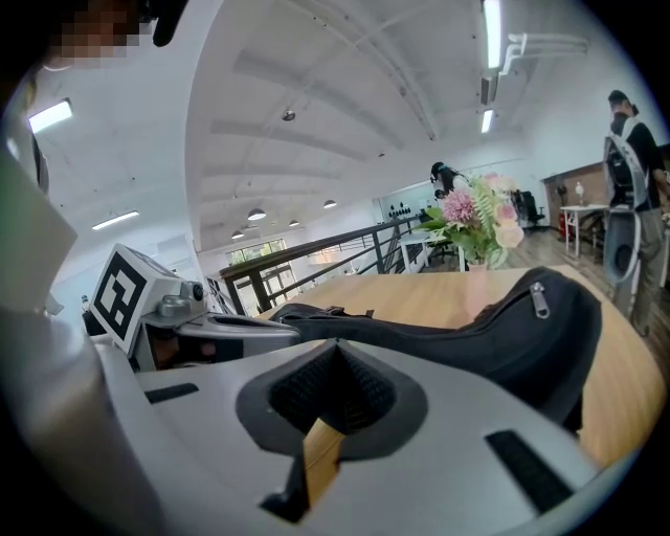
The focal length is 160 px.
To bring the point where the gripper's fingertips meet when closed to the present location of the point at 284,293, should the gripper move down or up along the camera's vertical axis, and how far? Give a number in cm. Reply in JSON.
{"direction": "down", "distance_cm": 14.4}

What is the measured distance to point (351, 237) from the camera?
1445 millimetres

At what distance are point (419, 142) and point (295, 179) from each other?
4265mm

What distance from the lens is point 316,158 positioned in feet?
13.71

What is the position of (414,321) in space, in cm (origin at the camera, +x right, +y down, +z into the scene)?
(19.9, 15.2, 37.0)

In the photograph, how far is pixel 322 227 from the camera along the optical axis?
6.43m

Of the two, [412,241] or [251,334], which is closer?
[251,334]

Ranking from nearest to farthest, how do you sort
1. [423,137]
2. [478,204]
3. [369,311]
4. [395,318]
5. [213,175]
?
[478,204] → [395,318] → [369,311] → [213,175] → [423,137]

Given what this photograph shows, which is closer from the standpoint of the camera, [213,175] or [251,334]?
[251,334]

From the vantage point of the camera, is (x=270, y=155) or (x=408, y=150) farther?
(x=408, y=150)

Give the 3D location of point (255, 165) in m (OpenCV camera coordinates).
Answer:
(-2.151, -2.593, 3.546)

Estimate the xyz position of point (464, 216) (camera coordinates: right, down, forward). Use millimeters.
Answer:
(211, -78, 214)

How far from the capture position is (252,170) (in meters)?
3.58

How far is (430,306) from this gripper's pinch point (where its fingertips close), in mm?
418

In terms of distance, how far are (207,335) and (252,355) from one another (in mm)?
38

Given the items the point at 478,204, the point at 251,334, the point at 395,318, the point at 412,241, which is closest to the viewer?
the point at 251,334

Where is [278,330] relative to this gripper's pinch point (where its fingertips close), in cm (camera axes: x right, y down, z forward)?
(-4.4, 0.6, 2.1)

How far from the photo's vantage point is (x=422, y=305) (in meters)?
0.43

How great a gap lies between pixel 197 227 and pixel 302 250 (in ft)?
11.47

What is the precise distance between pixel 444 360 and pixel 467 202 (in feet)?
0.79

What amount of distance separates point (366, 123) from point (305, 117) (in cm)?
153.2

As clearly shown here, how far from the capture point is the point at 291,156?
3.73 metres

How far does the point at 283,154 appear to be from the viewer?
351.2cm

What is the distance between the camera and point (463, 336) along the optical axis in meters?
0.10

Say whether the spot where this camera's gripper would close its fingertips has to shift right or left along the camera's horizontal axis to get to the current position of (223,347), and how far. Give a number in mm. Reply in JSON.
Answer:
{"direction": "left", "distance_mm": 78}

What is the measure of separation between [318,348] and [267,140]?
419.2 cm

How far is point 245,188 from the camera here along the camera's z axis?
13.525ft
